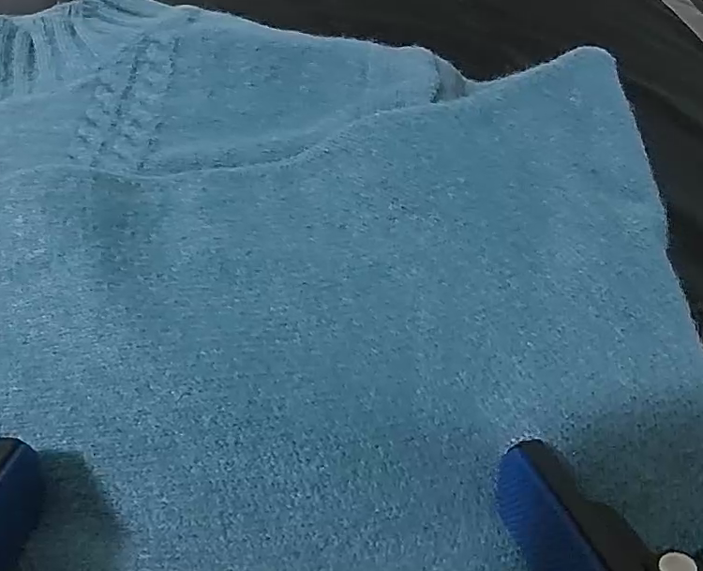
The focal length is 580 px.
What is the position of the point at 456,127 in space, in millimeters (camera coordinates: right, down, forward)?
(32, -47, 169)

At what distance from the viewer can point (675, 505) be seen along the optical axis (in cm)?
10.6

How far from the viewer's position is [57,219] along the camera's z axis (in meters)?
0.137

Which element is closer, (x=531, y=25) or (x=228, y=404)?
(x=228, y=404)

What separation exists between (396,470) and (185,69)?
159 millimetres

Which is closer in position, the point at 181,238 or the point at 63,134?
the point at 181,238

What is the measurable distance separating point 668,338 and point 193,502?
116 millimetres

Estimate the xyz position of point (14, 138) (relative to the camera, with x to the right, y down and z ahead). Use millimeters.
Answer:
(-114, -51, 169)

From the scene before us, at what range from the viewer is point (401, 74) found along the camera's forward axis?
0.645 feet

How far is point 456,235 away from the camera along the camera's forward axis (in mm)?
148

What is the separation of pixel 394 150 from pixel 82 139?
0.101 m

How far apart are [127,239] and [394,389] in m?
0.075

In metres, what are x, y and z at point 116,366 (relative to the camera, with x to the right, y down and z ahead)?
(-0.051, 0.018, 0.118)

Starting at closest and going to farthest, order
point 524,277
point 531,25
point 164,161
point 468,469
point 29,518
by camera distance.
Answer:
point 29,518 < point 468,469 < point 524,277 < point 164,161 < point 531,25

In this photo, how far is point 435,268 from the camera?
14.3 cm

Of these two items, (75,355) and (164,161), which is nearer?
(75,355)

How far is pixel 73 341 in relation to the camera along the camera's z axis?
0.120m

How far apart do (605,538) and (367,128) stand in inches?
5.13

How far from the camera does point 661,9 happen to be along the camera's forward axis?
0.352m

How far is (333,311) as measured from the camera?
135 mm

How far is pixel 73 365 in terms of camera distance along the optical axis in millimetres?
117

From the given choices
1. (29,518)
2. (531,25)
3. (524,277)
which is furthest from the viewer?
(531,25)

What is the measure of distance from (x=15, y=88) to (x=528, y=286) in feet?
0.636
